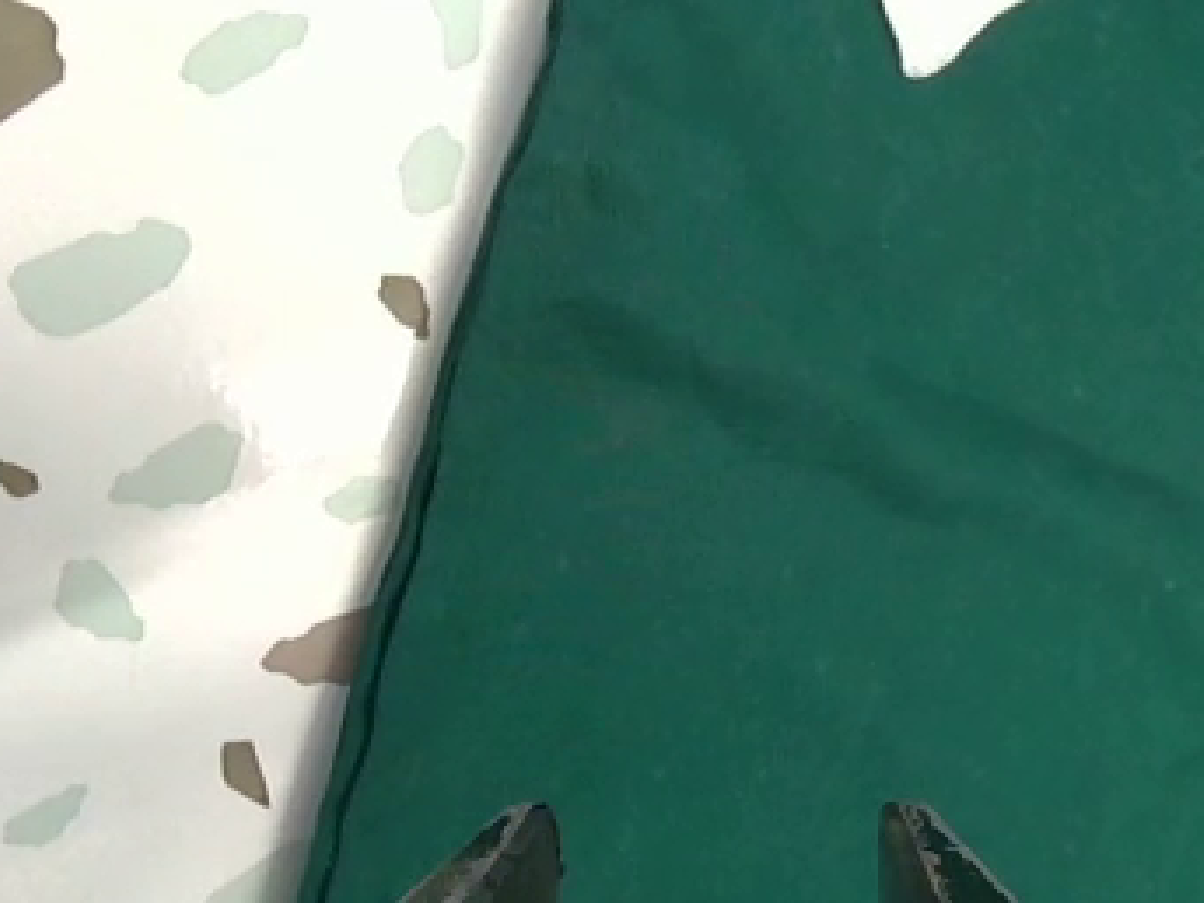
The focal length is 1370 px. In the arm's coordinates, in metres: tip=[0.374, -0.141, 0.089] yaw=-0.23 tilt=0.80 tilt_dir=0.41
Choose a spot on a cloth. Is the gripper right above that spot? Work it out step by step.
Cloth: at (1111, 439)
Going straight down, the gripper lands at: (420, 611)
Gap right in the picture ≈ 0.169 m
Gap up in the picture ≈ -0.006 m (as if seen from straight overhead; perspective puts the point's pixel above the landing spot)
Picture right, in the arm's axes = (cos(yaw), sin(yaw)) = (cos(-0.23), sin(-0.23)) = (0.974, -0.228)
Picture up, in the arm's axes = (-sin(yaw), cos(yaw)) = (0.228, 0.974)
Move = gap right × picture right + gap up × picture up = 0.169 × (0.974, -0.228) + (-0.006) × (0.228, 0.974) = (0.163, -0.044) m
New position = tip + move = (0.374, -0.141) + (0.163, -0.044) = (0.537, -0.185) m
Length of the move = √(0.163² + (-0.044)²) = 0.169 m
Lined up (within 0.02 m)? 0.169 ≥ 0.02, so no
